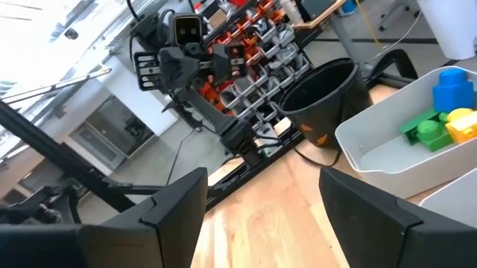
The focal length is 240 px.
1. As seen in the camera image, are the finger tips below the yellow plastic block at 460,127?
Yes.
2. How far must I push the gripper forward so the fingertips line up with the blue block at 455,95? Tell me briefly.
Looks like 23.3cm.
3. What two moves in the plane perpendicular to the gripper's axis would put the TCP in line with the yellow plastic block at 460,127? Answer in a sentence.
Shift 25.9cm to the right and 3.8cm down.
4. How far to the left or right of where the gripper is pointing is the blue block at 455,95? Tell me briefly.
28.7cm to the right or so.
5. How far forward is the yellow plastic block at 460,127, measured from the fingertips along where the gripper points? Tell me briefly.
About 18.1cm.
